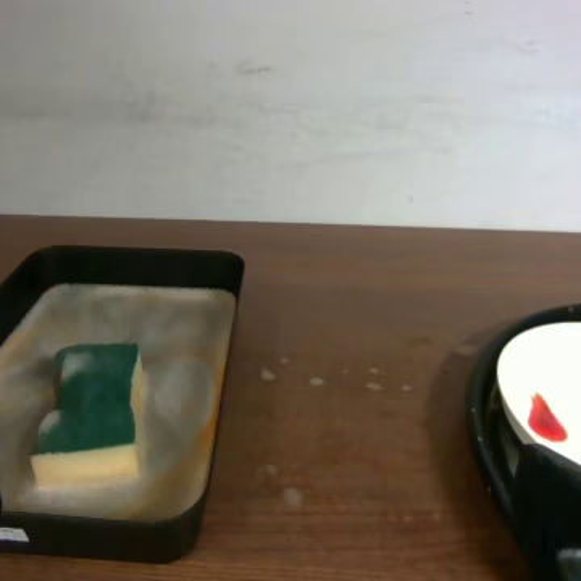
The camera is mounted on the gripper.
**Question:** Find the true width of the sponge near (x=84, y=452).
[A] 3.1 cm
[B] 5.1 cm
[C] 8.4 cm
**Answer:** B

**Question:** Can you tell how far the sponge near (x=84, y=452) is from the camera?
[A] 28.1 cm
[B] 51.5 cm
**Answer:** A

